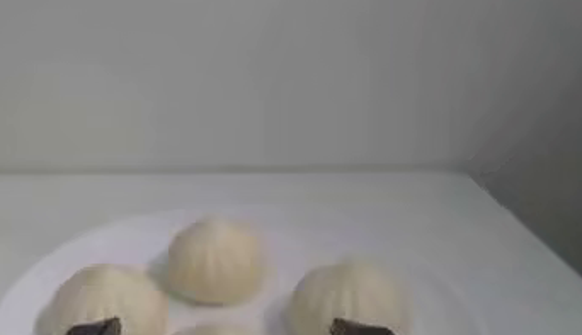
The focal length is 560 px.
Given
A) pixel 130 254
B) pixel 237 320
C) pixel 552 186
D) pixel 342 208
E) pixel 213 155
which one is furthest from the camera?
pixel 552 186

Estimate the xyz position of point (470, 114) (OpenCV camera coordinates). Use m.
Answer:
(0.199, -0.059, 0.675)

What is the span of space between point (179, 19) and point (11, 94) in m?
0.209

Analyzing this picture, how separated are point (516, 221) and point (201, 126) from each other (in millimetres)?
341

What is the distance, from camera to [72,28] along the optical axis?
57.5cm

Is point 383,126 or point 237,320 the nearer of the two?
point 237,320

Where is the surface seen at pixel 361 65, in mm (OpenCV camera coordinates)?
(74, -111, 635)

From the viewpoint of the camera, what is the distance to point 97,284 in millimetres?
339

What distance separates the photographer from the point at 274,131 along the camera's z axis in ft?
2.140

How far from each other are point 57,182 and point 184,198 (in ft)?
0.508

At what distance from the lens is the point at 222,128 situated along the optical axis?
641mm

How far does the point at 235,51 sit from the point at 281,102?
7.8 centimetres

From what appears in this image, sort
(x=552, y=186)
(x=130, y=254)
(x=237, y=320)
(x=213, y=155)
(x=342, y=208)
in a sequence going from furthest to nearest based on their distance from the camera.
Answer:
(x=552, y=186), (x=213, y=155), (x=342, y=208), (x=130, y=254), (x=237, y=320)

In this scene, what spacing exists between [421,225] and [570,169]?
26.0cm

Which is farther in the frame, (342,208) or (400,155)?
(400,155)

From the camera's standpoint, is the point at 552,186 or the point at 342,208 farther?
the point at 552,186

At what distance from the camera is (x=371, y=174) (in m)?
0.682

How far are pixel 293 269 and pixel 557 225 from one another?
43.7cm

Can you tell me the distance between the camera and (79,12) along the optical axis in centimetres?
57.1

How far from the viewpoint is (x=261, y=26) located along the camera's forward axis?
1.982 ft

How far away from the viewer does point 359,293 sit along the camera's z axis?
356mm

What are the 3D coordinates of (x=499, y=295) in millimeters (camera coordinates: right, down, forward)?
(159, 100, 457)

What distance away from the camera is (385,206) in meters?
0.601
